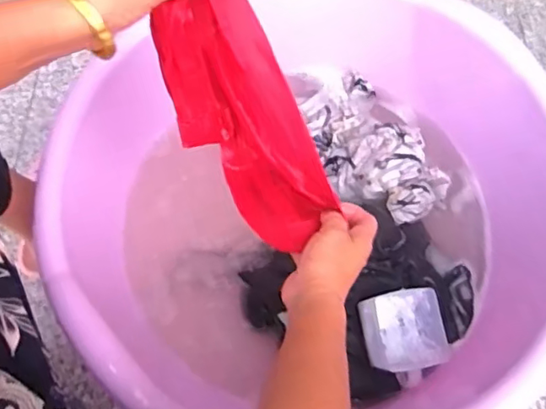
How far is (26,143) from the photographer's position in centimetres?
82.4

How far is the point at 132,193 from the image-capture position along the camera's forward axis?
0.741 m

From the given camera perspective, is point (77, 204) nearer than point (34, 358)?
No

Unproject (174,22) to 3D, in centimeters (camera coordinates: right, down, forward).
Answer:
(-7.6, -14.0, 41.6)

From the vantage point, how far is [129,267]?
0.706 meters

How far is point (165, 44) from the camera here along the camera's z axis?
0.427 meters

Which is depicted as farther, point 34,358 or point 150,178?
point 150,178

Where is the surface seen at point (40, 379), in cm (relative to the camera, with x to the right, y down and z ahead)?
(-17.6, 13.1, 42.3)

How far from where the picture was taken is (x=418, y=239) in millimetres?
723

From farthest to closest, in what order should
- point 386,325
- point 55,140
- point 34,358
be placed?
point 386,325 → point 55,140 → point 34,358

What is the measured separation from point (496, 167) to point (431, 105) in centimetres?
11.6

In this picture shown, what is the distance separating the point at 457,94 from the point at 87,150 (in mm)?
497

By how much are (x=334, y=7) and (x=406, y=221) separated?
11.27 inches

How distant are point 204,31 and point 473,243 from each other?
0.445 m

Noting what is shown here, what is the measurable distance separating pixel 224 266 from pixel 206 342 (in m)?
0.098

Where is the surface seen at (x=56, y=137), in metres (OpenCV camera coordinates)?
(-0.240, -0.076, 0.604)

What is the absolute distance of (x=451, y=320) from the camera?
26.86 inches

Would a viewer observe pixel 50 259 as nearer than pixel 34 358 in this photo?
No

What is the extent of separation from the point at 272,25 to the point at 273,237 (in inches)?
13.82

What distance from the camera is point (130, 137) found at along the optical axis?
75.5cm

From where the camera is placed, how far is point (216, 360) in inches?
25.53

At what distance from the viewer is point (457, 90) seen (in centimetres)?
72.5

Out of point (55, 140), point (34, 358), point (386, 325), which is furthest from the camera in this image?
point (386, 325)
